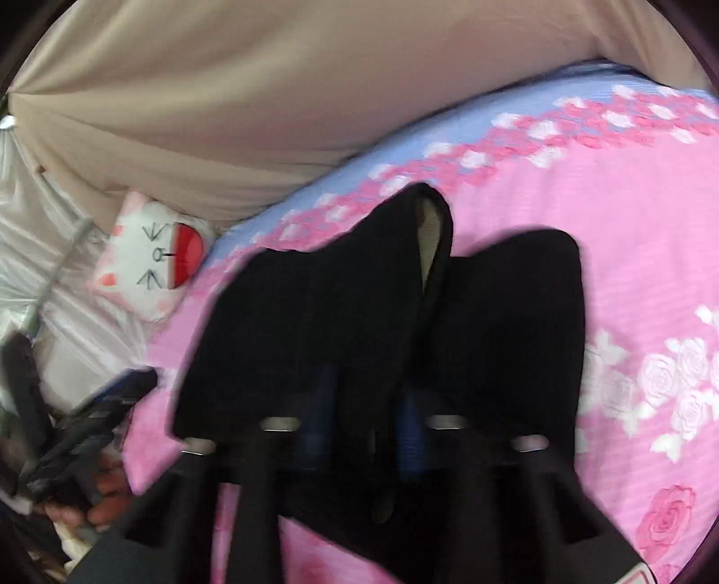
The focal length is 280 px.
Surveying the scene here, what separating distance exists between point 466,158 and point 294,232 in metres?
0.270

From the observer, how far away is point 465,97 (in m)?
0.282

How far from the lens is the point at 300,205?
46.0 centimetres

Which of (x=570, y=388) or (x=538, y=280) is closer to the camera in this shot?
(x=570, y=388)

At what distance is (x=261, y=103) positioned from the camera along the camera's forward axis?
0.943ft

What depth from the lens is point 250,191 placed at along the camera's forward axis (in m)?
0.525

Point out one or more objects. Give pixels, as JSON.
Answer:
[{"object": "black pants", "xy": [342, 306]}]

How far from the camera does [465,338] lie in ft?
0.417

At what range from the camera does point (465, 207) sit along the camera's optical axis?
0.682ft

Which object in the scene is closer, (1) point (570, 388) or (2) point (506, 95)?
(1) point (570, 388)

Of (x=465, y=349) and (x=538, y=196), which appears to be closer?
(x=465, y=349)

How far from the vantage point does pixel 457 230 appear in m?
0.200

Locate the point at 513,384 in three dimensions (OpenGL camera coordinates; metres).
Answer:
(0.069, -0.037, -0.106)

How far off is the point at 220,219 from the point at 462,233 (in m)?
0.665

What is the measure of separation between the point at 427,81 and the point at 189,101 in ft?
1.108

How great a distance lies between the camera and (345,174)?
1.353 ft

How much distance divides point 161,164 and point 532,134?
66.3 cm

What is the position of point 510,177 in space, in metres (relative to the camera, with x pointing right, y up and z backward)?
(0.128, 0.105, -0.193)
